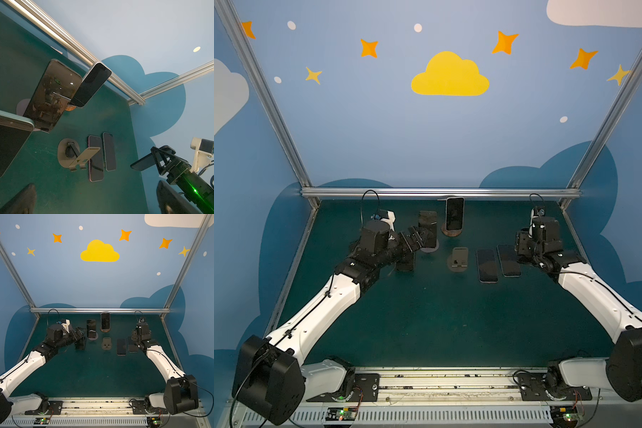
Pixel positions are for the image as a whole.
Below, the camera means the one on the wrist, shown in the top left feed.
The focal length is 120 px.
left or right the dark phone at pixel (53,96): Left
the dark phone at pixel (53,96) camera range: 23.1 cm
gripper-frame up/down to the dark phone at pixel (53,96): 1.9 cm up
